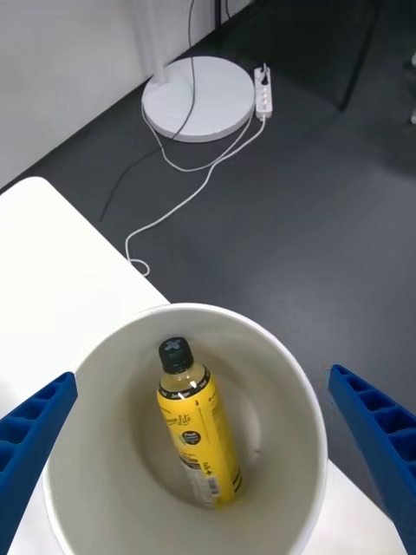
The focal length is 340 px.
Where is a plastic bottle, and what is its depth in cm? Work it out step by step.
Pixel: (198, 425)
Edges: (169, 431), (225, 412)
Size in the image = √((225 - 169)² + (431 - 412)²) = 59 px
True size ≈ 6.0 cm
Distance from the camera = focal length × true size / size in the image = 340 × 6.0 / 59 = 34.6 cm
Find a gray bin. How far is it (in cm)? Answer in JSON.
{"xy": [113, 416], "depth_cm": 35.8}
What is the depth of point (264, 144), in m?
1.59
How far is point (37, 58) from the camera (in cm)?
132.6
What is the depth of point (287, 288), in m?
1.30
